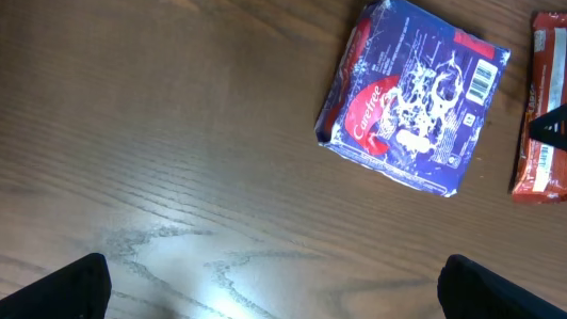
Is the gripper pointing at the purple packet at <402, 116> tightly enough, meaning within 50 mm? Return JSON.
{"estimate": false}
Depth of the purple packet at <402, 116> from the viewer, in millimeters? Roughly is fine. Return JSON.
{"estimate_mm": 261}
